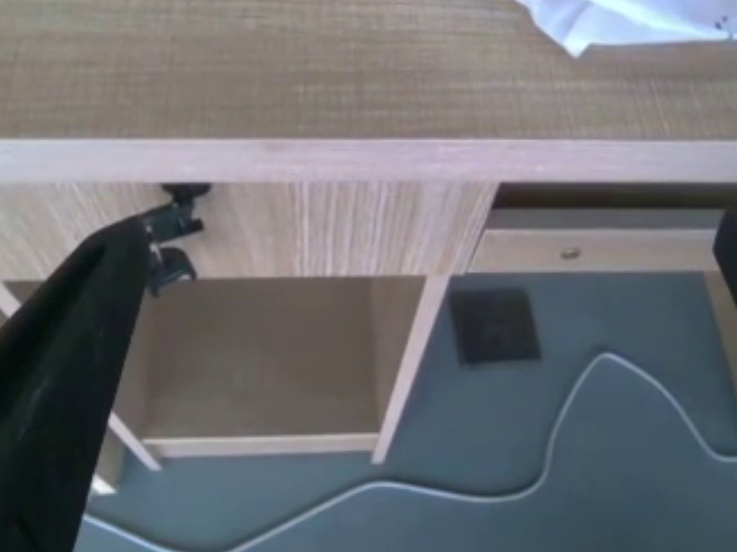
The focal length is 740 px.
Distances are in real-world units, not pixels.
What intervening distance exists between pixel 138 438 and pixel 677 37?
0.67m

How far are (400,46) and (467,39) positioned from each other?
1.17 inches

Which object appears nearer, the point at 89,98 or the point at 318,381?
the point at 89,98

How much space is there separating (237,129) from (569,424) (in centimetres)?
79.1

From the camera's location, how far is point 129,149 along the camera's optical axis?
0.914 ft

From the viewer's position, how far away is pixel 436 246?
38.9cm

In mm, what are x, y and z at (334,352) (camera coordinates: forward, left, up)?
(840, 39, -87)

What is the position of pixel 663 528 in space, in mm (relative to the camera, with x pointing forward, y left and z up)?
(913, -362, -310)

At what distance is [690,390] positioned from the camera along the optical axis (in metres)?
1.00

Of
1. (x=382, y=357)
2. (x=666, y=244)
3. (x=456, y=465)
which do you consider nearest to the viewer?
(x=666, y=244)

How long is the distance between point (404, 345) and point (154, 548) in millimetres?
469

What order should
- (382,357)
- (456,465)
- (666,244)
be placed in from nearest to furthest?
(666,244), (382,357), (456,465)

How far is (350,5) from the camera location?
315 millimetres

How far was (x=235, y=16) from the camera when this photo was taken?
0.31 meters

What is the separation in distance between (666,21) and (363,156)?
129mm

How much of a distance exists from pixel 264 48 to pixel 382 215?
0.326ft

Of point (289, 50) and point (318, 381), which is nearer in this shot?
point (289, 50)

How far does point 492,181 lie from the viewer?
1.009 ft

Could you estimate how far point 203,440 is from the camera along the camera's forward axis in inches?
31.14

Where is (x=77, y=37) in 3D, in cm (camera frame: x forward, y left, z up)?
(29.5, 11.8, 9.7)

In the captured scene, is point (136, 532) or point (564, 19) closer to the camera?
point (564, 19)

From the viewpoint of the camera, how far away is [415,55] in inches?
12.01

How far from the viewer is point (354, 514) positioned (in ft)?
2.92
